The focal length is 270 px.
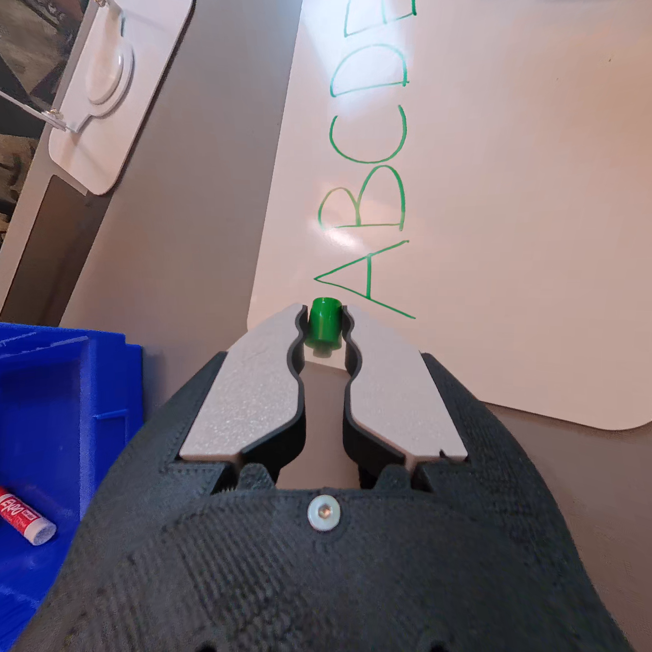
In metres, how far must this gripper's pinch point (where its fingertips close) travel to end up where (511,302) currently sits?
0.098

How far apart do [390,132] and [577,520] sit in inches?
9.24

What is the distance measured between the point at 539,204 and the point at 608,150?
35mm

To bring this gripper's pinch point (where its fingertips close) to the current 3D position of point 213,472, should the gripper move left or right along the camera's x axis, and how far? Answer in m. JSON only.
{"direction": "left", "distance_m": 0.024}

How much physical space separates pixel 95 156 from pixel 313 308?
1.142ft

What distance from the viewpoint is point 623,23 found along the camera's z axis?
0.438ft

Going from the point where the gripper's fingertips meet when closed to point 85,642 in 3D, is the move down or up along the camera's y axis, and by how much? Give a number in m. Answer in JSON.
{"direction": "down", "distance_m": 0.051}

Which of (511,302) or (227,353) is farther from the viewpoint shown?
(511,302)

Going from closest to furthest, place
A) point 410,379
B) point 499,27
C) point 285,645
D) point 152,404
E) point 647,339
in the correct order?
point 285,645
point 410,379
point 647,339
point 499,27
point 152,404

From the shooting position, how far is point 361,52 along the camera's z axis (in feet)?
0.617

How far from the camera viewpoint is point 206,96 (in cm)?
24.6

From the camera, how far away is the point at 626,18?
13.3 centimetres

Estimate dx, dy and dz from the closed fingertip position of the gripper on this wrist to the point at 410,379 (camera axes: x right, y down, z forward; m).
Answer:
(0.026, 0.025, -0.060)

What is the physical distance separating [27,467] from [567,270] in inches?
21.10

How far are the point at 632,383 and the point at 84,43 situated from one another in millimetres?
607

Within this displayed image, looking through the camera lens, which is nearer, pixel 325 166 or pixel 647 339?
pixel 647 339

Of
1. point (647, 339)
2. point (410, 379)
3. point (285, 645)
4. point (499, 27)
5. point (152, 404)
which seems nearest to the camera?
point (285, 645)

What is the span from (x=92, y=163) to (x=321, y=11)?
280 mm

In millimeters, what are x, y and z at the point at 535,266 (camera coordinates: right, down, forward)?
(108, -31, 141)

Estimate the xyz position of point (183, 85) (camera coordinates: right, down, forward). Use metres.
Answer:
(-0.135, -0.228, 0.259)

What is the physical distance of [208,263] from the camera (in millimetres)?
232

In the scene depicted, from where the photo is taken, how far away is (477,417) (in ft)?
0.239

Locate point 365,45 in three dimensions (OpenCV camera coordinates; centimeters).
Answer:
(2.7, -19.2, 18.8)

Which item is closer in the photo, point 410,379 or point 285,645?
point 285,645

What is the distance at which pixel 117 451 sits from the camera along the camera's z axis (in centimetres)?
21.1

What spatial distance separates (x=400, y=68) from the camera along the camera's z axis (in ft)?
0.578

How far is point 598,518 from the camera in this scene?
0.413ft
